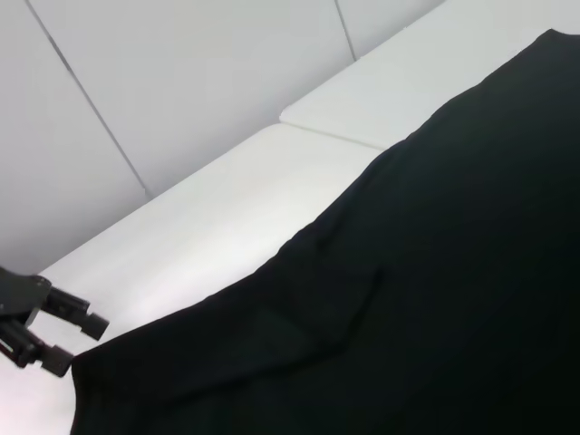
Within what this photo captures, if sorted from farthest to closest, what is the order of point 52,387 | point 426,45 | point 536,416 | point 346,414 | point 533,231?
point 426,45 → point 52,387 → point 533,231 → point 346,414 → point 536,416

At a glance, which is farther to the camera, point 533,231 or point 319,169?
point 319,169

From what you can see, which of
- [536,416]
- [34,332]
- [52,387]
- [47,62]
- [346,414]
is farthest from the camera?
[47,62]

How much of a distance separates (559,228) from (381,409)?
0.628 ft

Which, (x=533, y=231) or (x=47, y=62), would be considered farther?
(x=47, y=62)

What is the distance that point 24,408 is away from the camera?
0.490 meters

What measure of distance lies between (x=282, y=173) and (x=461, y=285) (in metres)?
0.312

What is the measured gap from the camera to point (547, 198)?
441 mm

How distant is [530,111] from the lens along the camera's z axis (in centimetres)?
55.4

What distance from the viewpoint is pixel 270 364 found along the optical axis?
41.3 cm

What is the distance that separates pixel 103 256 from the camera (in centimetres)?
66.9

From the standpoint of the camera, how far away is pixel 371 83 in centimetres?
77.3

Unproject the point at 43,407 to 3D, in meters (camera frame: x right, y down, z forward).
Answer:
(-0.218, 0.163, 0.480)

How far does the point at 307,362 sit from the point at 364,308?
2.38 inches

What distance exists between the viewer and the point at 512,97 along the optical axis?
0.590 m

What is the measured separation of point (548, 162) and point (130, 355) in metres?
0.396

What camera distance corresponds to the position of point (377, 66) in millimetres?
817

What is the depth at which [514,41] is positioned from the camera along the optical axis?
699mm

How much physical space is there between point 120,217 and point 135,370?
36.9 centimetres

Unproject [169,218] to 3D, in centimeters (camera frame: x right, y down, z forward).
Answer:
(-15.6, 0.0, 68.5)

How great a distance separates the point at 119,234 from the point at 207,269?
20.5cm

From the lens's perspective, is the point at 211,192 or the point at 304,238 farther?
the point at 211,192

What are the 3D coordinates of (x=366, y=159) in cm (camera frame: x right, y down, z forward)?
(7.9, -6.7, 61.1)
